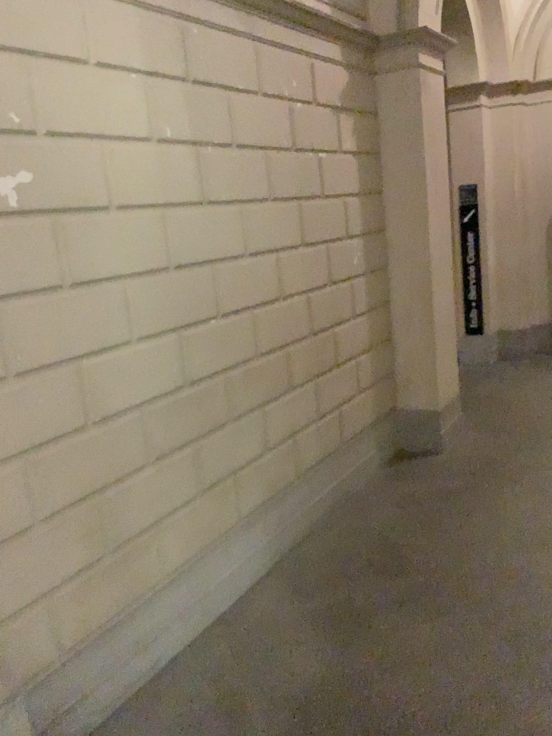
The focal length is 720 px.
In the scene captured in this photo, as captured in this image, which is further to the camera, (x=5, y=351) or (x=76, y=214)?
(x=76, y=214)

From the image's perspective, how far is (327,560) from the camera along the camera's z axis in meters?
4.11

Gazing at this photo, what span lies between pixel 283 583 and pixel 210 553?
496 mm

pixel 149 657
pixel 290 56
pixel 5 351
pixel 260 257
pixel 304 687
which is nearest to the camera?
pixel 5 351

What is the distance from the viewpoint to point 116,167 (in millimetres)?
2972

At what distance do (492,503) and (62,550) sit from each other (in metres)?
2.91

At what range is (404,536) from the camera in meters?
4.30

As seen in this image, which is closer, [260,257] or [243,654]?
[243,654]

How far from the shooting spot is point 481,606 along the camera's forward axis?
3.47 metres

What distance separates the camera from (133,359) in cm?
309

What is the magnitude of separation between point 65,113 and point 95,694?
7.60 feet

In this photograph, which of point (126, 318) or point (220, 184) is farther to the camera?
point (220, 184)

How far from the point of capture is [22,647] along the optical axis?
261 centimetres

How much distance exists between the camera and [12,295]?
2536 mm

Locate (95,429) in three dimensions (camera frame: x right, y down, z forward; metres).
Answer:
(-0.73, 0.25, 2.91)

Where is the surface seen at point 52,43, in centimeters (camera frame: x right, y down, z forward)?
(-83, -120, 266)

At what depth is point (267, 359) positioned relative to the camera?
4098mm

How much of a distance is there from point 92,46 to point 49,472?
65.9 inches

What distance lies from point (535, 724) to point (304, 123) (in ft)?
11.2

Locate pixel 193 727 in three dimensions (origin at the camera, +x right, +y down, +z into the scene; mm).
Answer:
(-325, 1417, 2833)

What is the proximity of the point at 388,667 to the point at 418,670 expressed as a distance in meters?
0.13

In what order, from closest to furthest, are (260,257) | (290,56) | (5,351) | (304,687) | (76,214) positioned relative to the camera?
(5,351)
(76,214)
(304,687)
(260,257)
(290,56)

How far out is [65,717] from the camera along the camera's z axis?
9.16ft
